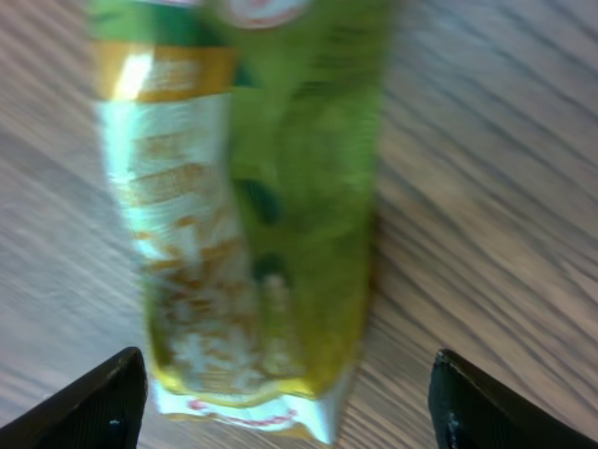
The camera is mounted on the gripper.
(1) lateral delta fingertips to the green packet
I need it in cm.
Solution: 1.2cm left.
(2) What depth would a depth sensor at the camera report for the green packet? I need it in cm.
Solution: Close to 10.5cm.
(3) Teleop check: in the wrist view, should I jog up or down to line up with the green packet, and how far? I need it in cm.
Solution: Approximately 6.1cm up.
